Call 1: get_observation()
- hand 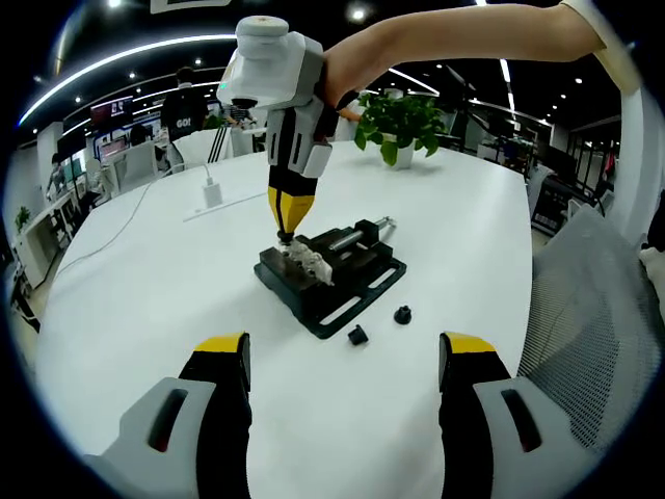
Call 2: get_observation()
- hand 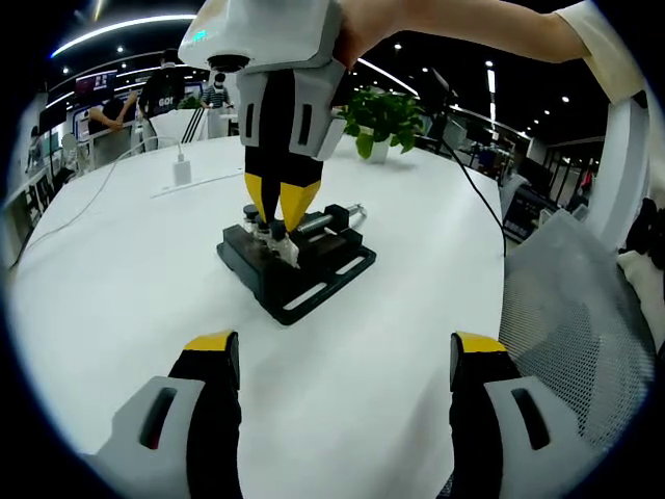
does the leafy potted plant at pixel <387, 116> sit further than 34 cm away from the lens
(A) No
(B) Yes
(B)
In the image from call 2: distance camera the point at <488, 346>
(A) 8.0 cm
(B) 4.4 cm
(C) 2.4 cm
(A)
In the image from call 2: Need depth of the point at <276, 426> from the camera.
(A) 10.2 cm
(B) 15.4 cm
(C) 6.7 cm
(A)
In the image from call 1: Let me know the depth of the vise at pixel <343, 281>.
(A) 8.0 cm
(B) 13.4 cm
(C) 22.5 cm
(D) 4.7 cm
(C)
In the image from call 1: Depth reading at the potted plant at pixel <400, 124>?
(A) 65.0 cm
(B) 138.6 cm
(A)
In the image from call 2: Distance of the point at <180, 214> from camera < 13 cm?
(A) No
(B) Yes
(A)
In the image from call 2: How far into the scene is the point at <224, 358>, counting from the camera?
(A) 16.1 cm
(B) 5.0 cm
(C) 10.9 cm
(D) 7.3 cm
(D)
